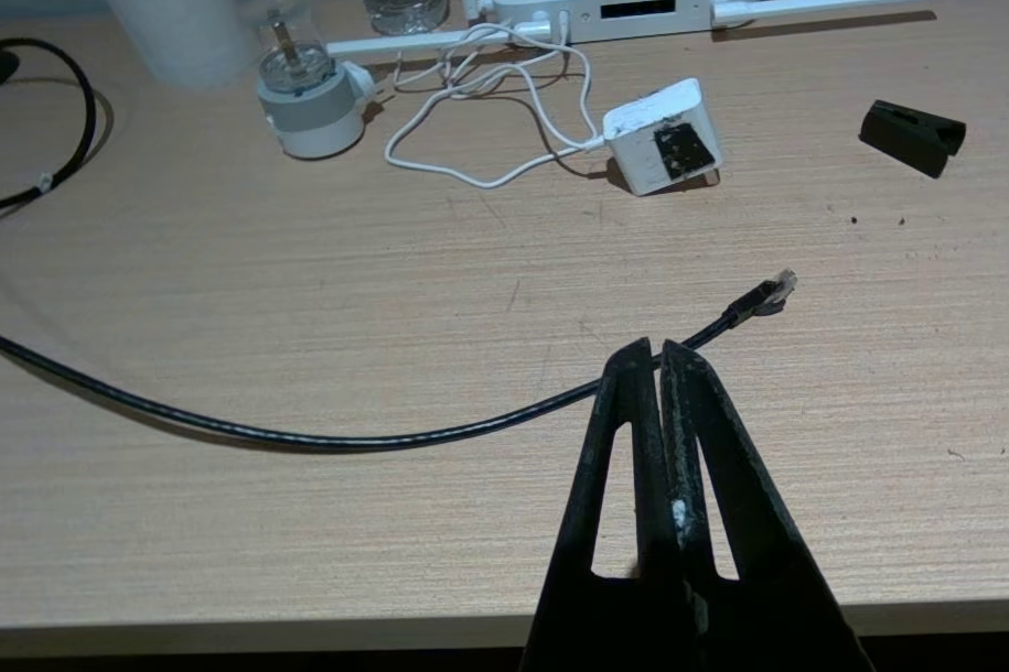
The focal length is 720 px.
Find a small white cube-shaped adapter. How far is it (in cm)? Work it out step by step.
Pixel: (659, 133)
Endpoints: (613, 155), (710, 120)
Size in the image = √((710 − 613)² + (155 − 120)²) = 103 px
Actual size ≈ 5.8 cm
Distance from the camera = focal length × actual size / size in the image = 720 × 5.8 / 103 = 40.5 cm
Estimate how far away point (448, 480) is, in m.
0.328
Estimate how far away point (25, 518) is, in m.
0.336
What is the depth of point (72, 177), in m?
0.502
